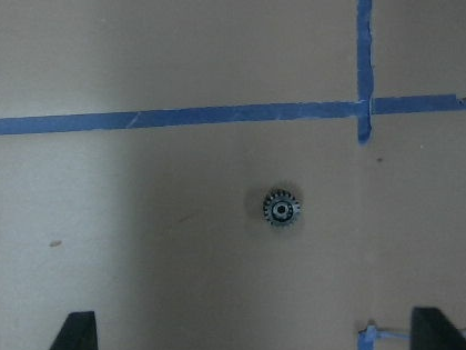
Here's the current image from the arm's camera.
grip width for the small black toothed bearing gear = 2.2 centimeters
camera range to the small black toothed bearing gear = 31.4 centimeters
